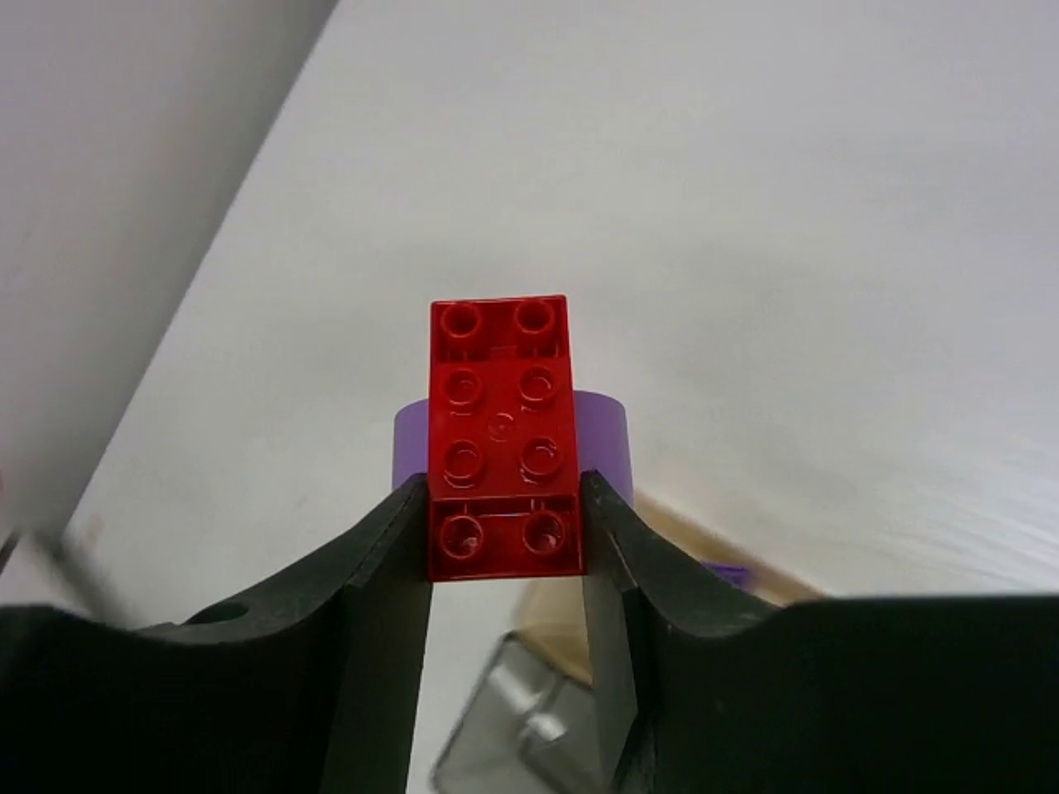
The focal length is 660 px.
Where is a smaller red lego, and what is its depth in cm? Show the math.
Pixel: (502, 472)
Edge pixels: (495, 300), (506, 576)
Size in the image = sqrt((506 - 495)^2 + (576 - 300)^2) = 276 px
Physical size: about 5.9 cm
Depth = focal length * physical size / size in the image = 660 * 5.9 / 276 = 14.1 cm
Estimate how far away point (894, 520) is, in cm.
28.1
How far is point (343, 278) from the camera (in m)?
0.514
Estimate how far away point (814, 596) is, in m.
0.288
